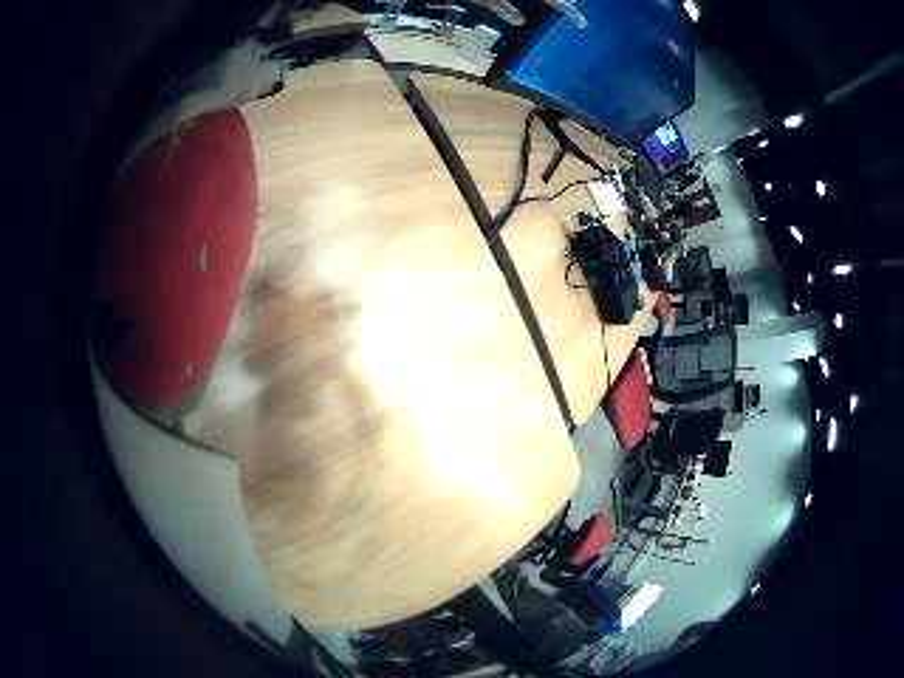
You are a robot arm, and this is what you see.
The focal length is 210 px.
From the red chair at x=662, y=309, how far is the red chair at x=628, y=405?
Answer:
~101.7 cm
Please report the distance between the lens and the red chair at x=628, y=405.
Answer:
~81.4 cm
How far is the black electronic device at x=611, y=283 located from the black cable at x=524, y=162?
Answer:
~27.1 cm
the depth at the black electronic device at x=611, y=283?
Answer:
~33.4 cm
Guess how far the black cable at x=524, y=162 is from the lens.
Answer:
~33.3 cm
